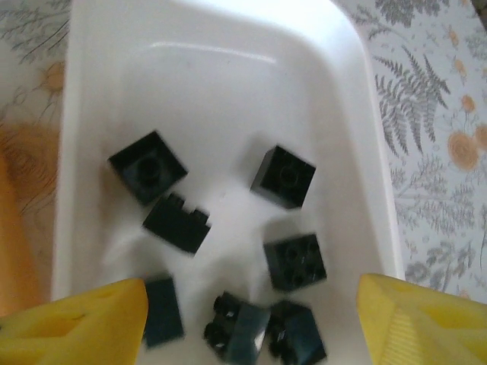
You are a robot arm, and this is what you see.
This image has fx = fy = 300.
What move in the plane normal to the approach direction makes the tool tip face the white tub at (217,87) head-on? Use cm. Positive means right and down. -2.3, -4.1
If I'm looking through this camera, how far away is the white tub at (217,87)? Use cm. 21.3
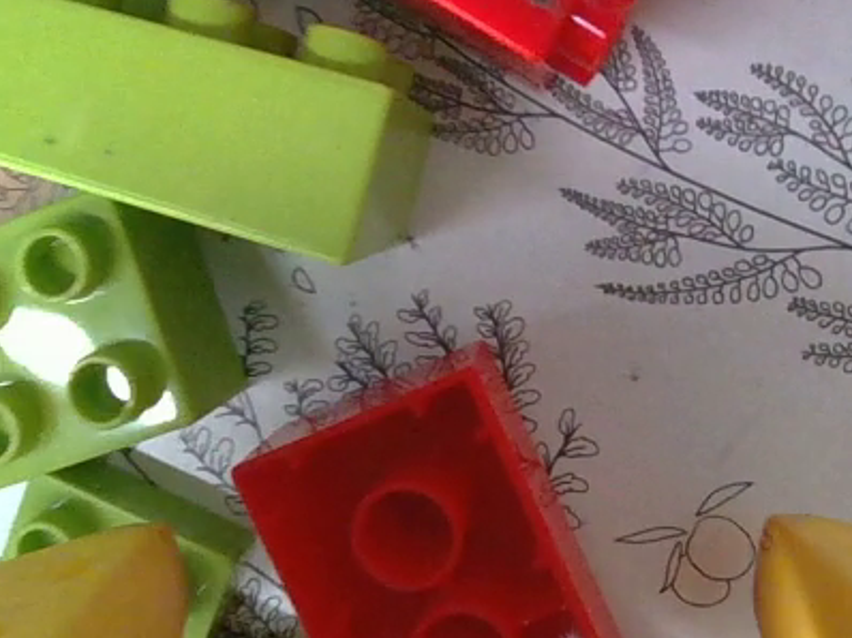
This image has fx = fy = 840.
What move in the plane normal to the approach direction makes the tool tip face the upside-down red brick at (433,589) head-on? Use cm. Positive means right and down. -0.4, +0.9
If I'm looking through this camera, how far away is the upside-down red brick at (433,589)? Use cm. 10.1
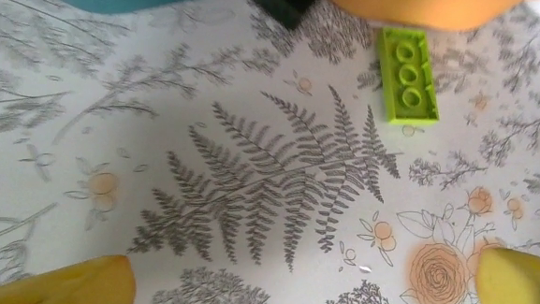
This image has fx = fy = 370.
If I'm looking through this camera, how far away is the loose green brick at (409,88)? Use cm. 23.0
